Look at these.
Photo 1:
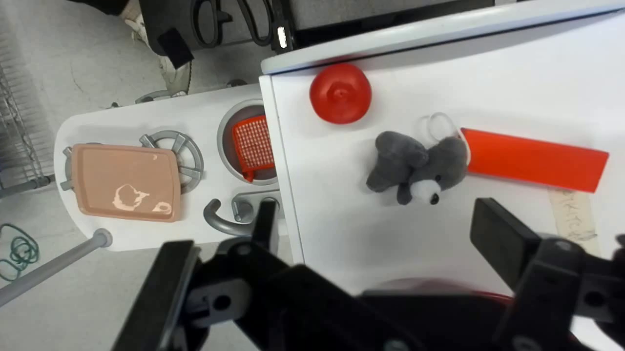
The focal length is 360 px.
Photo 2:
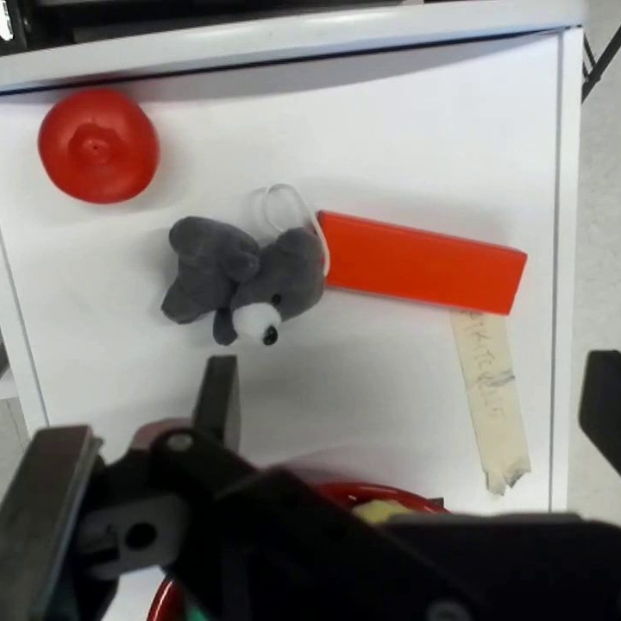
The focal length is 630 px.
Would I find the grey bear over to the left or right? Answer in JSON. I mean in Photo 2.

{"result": "left"}

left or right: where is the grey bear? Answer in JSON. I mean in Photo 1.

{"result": "right"}

